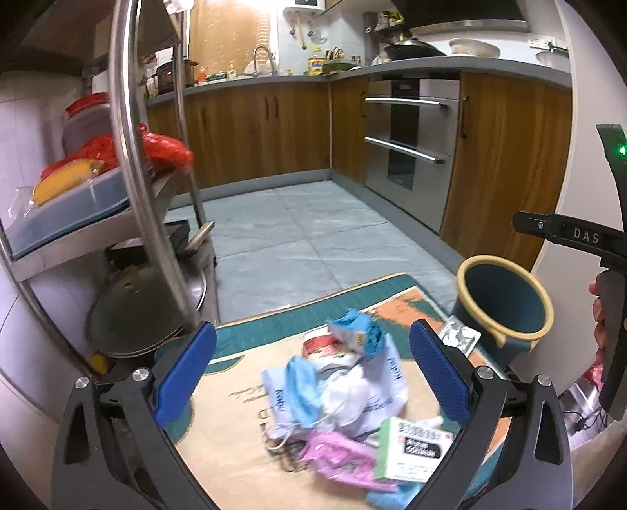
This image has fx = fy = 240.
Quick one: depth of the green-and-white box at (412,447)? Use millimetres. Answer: Approx. 167 mm
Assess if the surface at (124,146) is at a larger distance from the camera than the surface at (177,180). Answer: No
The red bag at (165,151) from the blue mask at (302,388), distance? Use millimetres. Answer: Approx. 450 mm
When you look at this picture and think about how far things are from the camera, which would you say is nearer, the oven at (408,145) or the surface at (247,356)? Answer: The surface at (247,356)
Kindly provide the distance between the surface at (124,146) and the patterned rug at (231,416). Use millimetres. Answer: Approx. 359 mm
